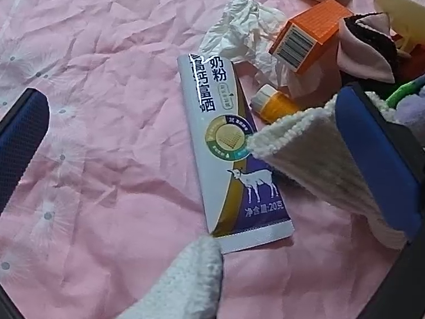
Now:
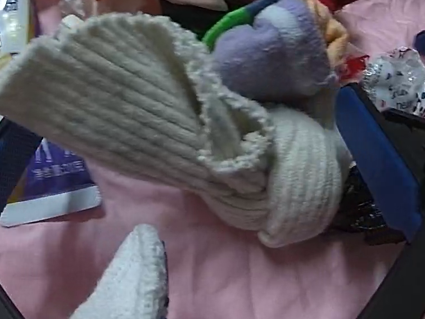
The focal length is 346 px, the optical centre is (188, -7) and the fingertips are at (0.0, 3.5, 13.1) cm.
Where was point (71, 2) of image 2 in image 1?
[267, 74]
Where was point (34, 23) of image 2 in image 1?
[238, 91]
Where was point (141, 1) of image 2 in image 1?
[321, 73]
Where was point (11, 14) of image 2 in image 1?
[222, 84]
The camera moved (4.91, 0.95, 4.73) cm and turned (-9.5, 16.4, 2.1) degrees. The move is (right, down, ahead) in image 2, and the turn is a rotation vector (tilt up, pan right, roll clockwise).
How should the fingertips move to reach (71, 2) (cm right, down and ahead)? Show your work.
Match in image 1: (267, 74)
Lens distortion: too large to triangulate
Depth ≈ 17.2 cm
Right of the camera ≈ -6.1 cm
Down from the camera ≈ 0.5 cm
From the fingertips = (right, down, depth) − fingertips = (-6.1, 0.5, 17.2) − (0.0, 3.5, 13.1) = (-6.1, -3.0, 4.1) cm
Between the fingers? no
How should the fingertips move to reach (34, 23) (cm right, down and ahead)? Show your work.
Match in image 1: (238, 91)
Lens distortion: too large to triangulate
Depth ≈ 15.5 cm
Right of the camera ≈ -7.5 cm
Down from the camera ≈ 1.5 cm
From the fingertips = (right, down, depth) − fingertips = (-7.5, 1.5, 15.5) − (0.0, 3.5, 13.1) = (-7.5, -2.0, 2.4) cm
Between the fingers? no
